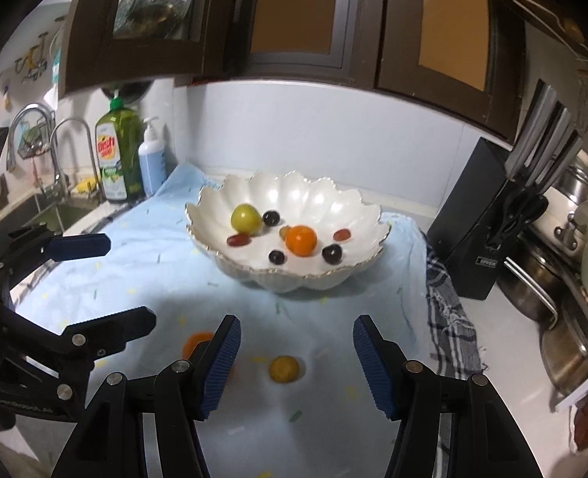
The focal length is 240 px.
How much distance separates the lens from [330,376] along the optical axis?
7.51 inches

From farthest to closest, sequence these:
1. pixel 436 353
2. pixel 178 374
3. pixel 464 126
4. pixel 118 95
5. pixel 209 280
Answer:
1. pixel 118 95
2. pixel 464 126
3. pixel 209 280
4. pixel 436 353
5. pixel 178 374

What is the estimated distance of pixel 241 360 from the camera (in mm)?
199

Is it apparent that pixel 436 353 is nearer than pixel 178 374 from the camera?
No

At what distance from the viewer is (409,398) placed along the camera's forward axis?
58 mm

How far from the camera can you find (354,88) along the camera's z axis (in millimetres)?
377

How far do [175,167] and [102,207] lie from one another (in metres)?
0.213

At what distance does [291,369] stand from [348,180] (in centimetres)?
35.9

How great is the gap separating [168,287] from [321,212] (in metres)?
0.274

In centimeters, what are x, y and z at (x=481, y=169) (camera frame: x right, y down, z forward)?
(25.5, -10.0, 24.5)

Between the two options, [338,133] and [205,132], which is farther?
[205,132]

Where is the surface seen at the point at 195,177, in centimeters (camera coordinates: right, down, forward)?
(-21.3, -13.6, 48.0)

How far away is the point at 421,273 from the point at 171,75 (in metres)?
0.527

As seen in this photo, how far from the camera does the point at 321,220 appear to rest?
16.18 inches

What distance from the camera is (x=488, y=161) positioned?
8.97 inches

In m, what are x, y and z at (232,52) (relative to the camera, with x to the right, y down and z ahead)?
(-0.149, -0.454, 0.438)

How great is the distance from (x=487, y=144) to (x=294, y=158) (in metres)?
0.338

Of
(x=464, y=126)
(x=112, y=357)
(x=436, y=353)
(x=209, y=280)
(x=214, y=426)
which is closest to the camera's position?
(x=214, y=426)

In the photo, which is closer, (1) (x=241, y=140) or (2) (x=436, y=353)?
(2) (x=436, y=353)

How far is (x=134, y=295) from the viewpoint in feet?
0.805

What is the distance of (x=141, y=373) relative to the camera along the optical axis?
16.7 centimetres

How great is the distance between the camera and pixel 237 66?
1.563 ft

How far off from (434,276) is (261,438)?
1.057 feet
